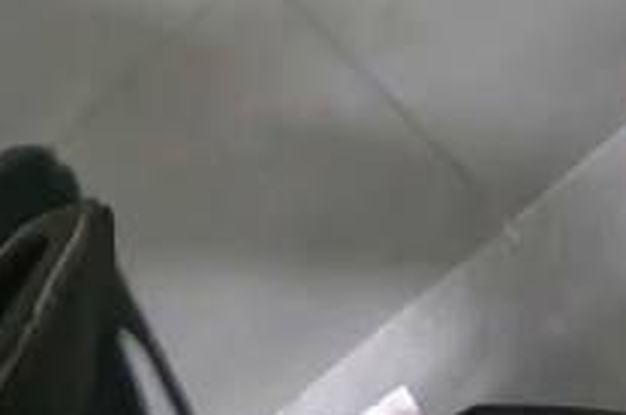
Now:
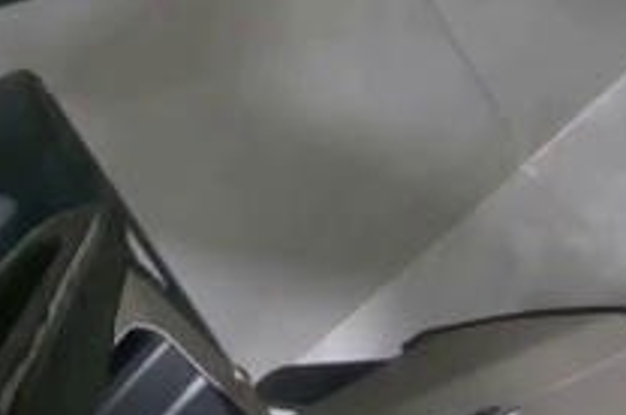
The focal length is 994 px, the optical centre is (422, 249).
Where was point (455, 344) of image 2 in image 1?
out of view
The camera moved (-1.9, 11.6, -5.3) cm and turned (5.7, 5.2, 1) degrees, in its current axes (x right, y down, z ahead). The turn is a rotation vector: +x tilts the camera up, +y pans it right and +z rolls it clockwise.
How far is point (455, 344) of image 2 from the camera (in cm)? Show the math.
In image 1: out of view, so can't triangulate
Depth: about 66.7 cm
